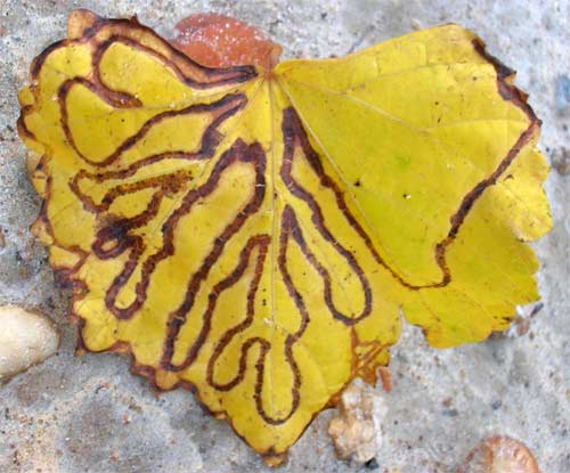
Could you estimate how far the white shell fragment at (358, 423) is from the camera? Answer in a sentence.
Measured from the camera, the white shell fragment at (358, 423) is 17.6 centimeters away.
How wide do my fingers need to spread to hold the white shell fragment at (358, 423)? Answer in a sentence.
The width across the white shell fragment at (358, 423) works out to 0.7 centimeters.
